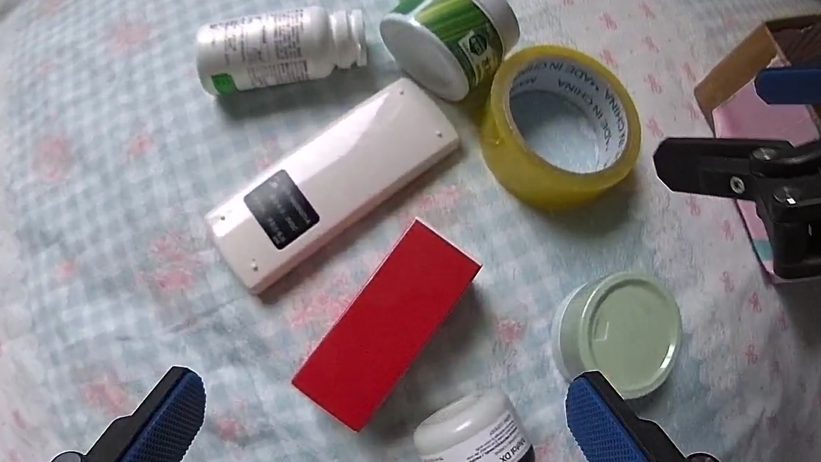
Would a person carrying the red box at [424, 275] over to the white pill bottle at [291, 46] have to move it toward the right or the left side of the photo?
Left
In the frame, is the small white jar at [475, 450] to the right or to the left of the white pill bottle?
Right
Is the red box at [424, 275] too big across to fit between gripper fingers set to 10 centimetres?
No
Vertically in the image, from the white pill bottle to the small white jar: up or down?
Down
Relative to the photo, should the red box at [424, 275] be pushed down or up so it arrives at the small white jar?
Down
